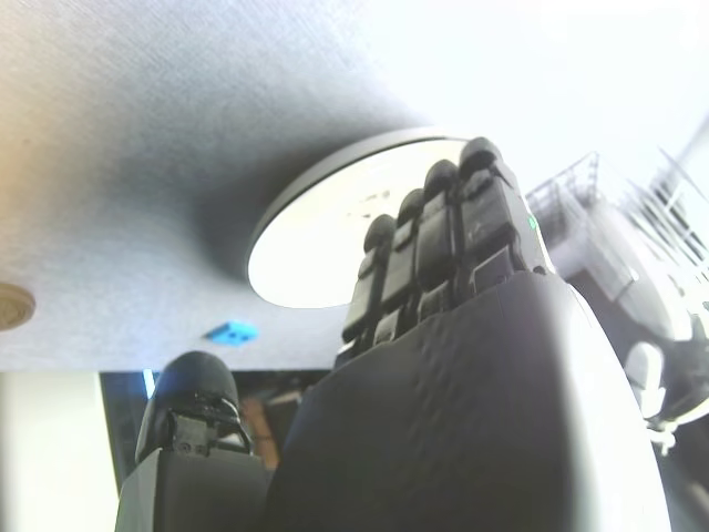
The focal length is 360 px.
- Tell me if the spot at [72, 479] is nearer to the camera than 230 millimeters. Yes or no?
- no
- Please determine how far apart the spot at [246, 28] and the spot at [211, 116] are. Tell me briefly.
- Straight line: 40 millimeters.
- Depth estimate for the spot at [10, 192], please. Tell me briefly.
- Approximately 144 millimeters.
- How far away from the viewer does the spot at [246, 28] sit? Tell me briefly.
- It's 130 millimeters away.
